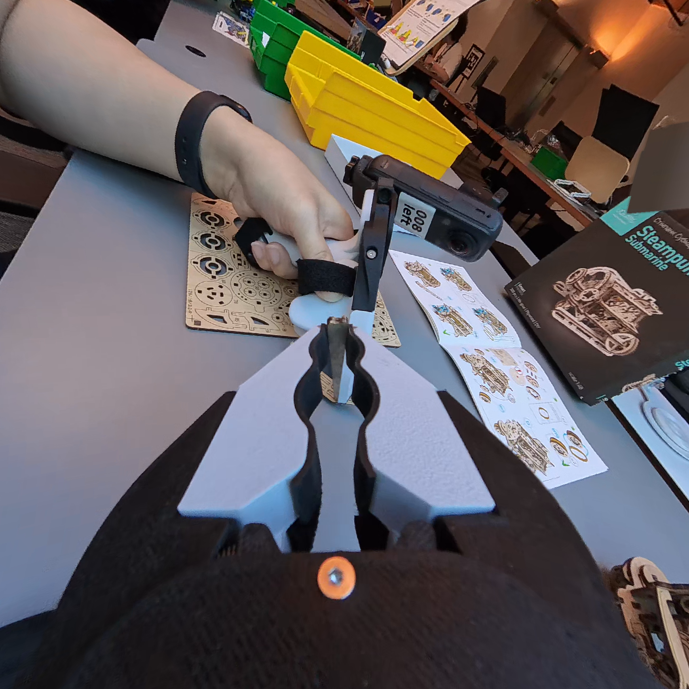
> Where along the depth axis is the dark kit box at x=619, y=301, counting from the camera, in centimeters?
About 36.3 cm.
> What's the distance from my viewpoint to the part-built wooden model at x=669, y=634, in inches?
Estimated at 6.5 in.
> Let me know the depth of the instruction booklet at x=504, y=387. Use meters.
Maybe 0.321 m.
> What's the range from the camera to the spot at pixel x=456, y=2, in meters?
Maybe 1.012 m.
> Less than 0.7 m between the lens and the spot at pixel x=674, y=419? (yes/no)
yes
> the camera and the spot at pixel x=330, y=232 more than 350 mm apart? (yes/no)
no
